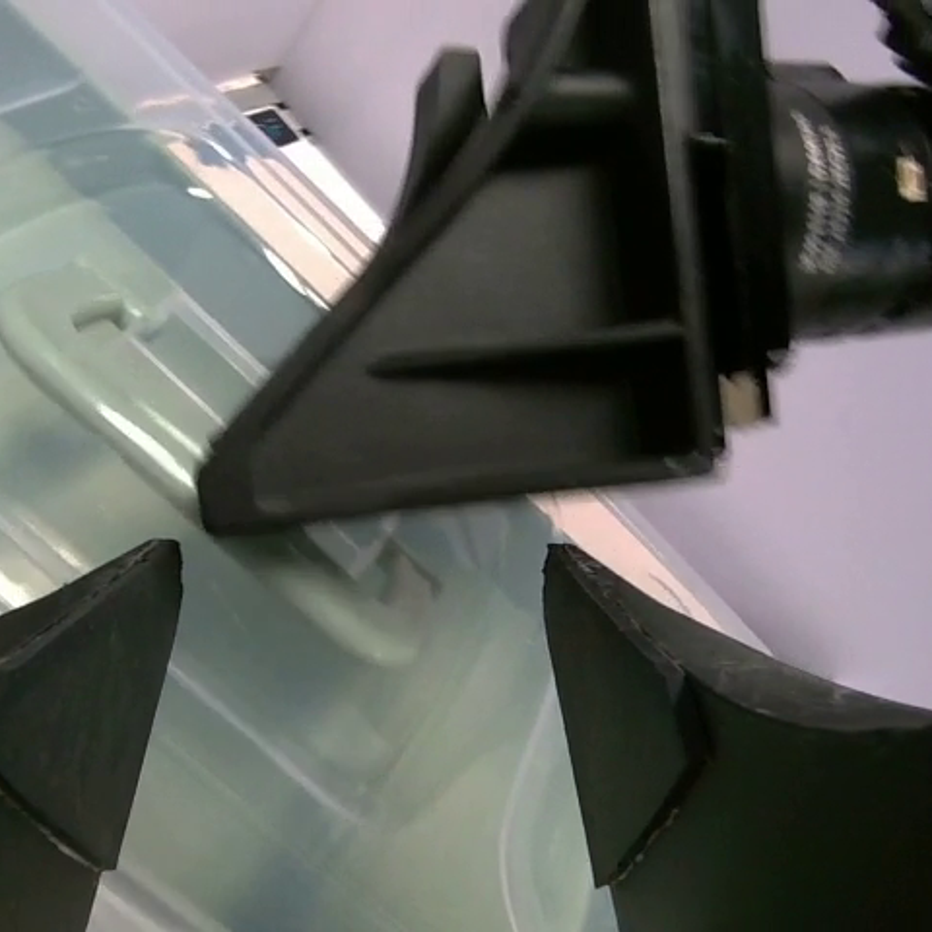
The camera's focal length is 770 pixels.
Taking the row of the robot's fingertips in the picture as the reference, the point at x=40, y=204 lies above it.
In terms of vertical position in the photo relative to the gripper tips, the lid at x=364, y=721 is further down.
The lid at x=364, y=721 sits 13.2 centimeters from the gripper's fingertips.
